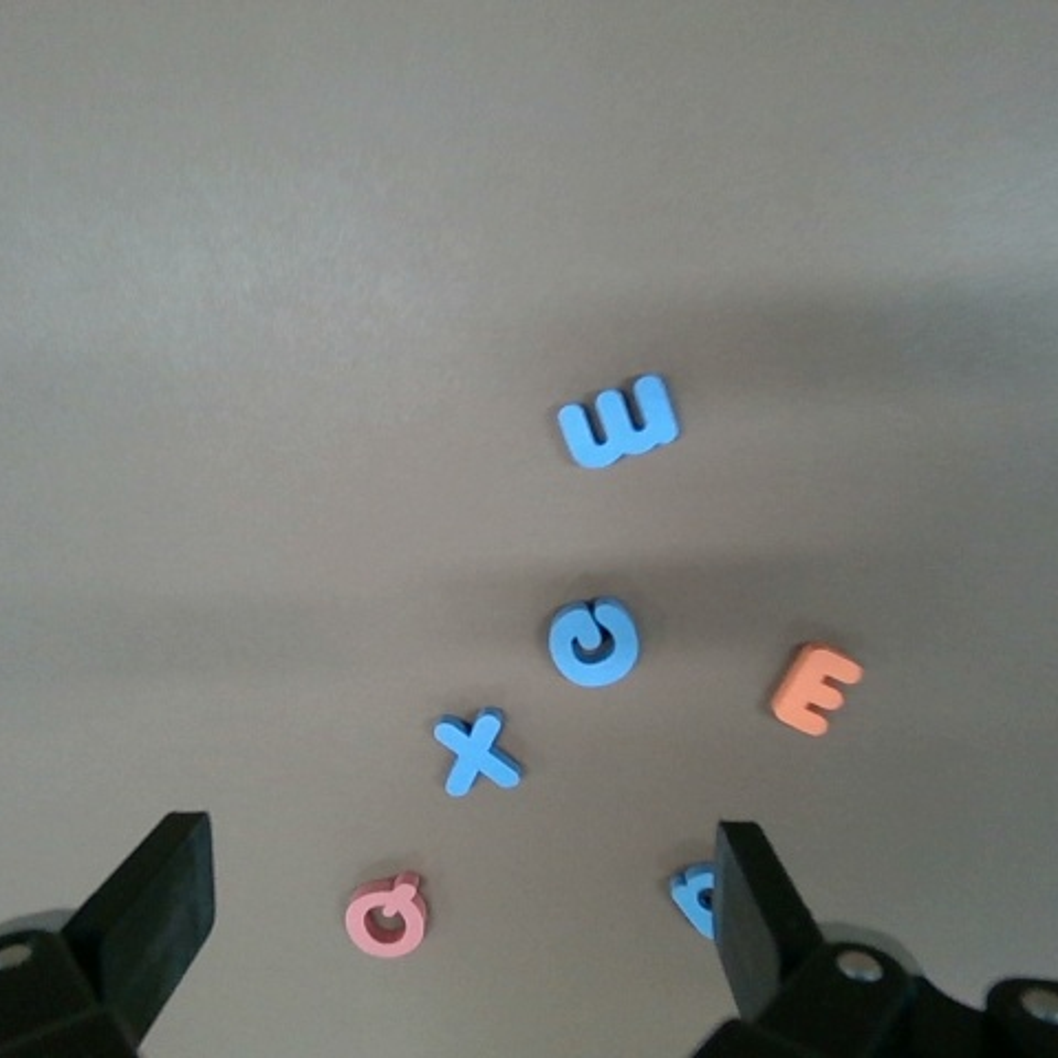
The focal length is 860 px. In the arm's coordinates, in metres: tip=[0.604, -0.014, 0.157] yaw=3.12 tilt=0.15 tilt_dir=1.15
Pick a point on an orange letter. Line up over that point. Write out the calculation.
Orange letter: at (816, 662)
Where the gripper would land: (516, 608)
Gap right in the image: about 0.109 m
Gap up in the image: about -0.018 m
Image right, in the arm's axes = (cos(yaw), sin(yaw)) = (cos(3.12), sin(3.12)) = (-1.000, 0.022)
Image up, in the arm's axes = (-sin(yaw), cos(yaw)) = (-0.022, -1.000)
Move = gap right * image right + gap up * image up = 0.109 * (-1.000, 0.022) + (-0.018) * (-0.022, -1.000) = (-0.109, 0.020) m
Goal = tip + move = (0.604, -0.014) + (-0.109, 0.020) = (0.495, 0.006) m
Distance to move = sqrt((-0.109)^2 + 0.020^2) = 0.111 m
Lined up before the move (within 0.02 m)? 0.111 >= 0.02, so no
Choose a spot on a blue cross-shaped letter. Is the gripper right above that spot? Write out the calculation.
Blue cross-shaped letter: at (470, 739)
Where the gripper would land: (516, 608)
Gap right in the image: about -0.018 m
Gap up in the image: about -0.050 m
Image right, in the arm's axes = (cos(yaw), sin(yaw)) = (cos(3.12), sin(3.12)) = (-1.000, 0.022)
Image up, in the arm's axes = (-sin(yaw), cos(yaw)) = (-0.022, -1.000)
Move = gap right * image right + gap up * image up = -0.018 * (-1.000, 0.022) + (-0.050) * (-0.022, -1.000) = (0.019, 0.050) m
Goal = tip + move = (0.604, -0.014) + (0.019, 0.050) = (0.623, 0.036) m
Distance to move = sqrt(0.019^2 + 0.050^2) = 0.053 m
Lined up (within 0.02 m)? 0.053 >= 0.02, so no
